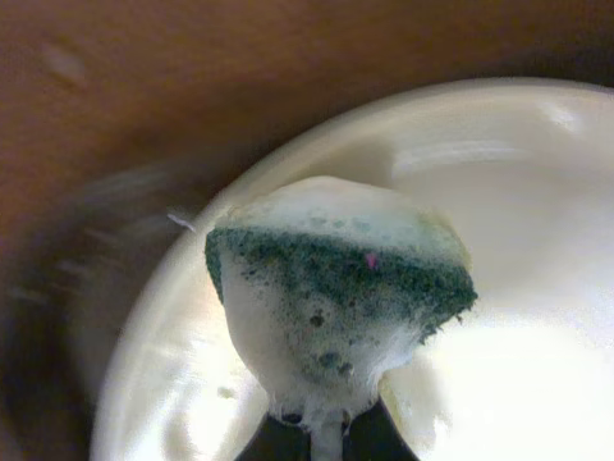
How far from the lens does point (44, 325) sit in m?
0.119

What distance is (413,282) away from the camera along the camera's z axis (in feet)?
0.246

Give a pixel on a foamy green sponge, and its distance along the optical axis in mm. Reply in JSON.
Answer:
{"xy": [337, 288], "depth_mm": 73}

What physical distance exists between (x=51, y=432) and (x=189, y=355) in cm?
5.0

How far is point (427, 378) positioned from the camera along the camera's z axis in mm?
110

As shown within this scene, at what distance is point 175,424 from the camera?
11.1 cm

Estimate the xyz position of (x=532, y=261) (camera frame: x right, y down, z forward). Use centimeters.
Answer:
(6.0, 0.8, 10.6)

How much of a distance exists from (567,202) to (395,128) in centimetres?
5.0

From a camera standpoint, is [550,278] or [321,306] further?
[550,278]

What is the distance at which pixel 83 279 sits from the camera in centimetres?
11.7

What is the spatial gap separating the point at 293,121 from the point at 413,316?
0.064 m

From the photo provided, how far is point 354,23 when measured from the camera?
11.1cm

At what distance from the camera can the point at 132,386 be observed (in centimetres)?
11.0

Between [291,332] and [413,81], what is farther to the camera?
[413,81]

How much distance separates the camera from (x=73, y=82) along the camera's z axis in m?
0.115

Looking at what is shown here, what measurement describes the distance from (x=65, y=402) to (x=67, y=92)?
0.085 metres

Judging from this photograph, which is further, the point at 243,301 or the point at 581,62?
the point at 581,62

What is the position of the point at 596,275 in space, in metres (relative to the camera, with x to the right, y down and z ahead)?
(0.078, 0.012, 0.106)
